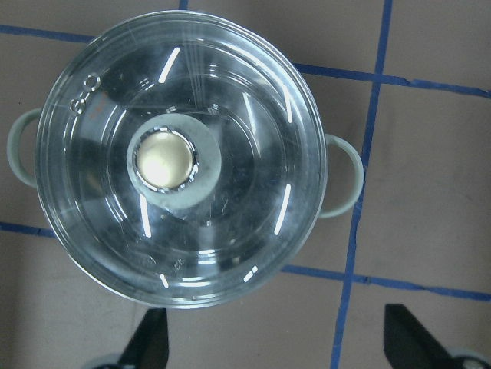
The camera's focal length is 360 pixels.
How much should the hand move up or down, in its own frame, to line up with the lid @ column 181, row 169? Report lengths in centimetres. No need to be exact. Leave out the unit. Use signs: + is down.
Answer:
-6
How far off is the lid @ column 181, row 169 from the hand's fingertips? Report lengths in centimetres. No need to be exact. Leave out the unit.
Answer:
11
